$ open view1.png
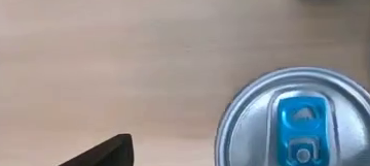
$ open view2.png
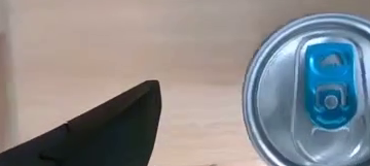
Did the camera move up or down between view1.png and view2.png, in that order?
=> Down.
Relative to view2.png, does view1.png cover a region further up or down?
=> Up.
